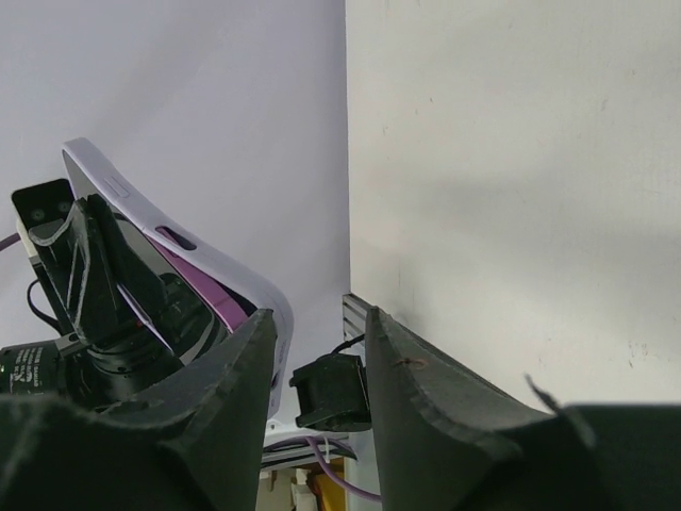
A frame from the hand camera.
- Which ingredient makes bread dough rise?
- Yeast
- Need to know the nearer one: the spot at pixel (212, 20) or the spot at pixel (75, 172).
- the spot at pixel (75, 172)
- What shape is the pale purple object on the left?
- It looks like a thin rectangle with rounded corners.
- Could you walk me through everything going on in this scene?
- Two dark gripper fingers reach up from the bottom of the view, with a pale purple, case-like object on the left in front of some black robotic equipment. A plain off-white surface fills most of the right side, next to a smooth pale grey area. Cables and a few other items can be seen near the bottom.
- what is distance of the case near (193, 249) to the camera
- 6.8 inches
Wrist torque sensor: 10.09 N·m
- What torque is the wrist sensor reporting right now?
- The wrist sensor is reporting a torque of 10.09 N·m.
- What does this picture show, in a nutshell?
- It shows a gripper's view of a lavender case near black robotic equipment, beside a large off-white surface.
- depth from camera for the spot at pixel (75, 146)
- 8.1 inches
